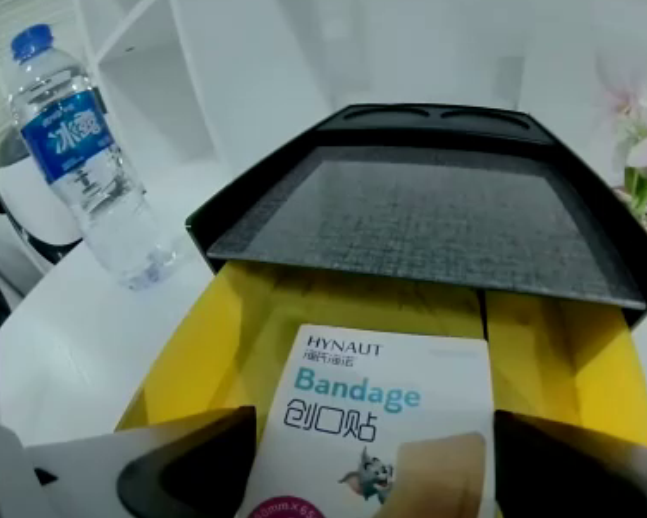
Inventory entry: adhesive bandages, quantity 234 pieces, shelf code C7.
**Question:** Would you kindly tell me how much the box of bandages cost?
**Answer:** I'm afraid I can't tell the price of the bandages from the photo.

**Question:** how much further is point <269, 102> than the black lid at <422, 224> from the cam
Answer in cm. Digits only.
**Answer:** 18.0

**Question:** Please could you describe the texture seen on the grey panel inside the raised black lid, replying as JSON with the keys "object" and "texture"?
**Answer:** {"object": "grey panel inside the black lid", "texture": "woven, fabric-like crosshatch"}

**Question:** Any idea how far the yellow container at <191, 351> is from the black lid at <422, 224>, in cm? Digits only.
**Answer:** 12.0

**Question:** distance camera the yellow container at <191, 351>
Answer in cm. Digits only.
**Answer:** 11.2

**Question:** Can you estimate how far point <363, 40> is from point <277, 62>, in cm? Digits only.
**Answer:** 19.4

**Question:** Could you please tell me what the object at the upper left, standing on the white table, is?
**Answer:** A clear plastic water bottle

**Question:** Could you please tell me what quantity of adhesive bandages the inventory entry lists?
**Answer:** The inventory entry lists 234 pieces.

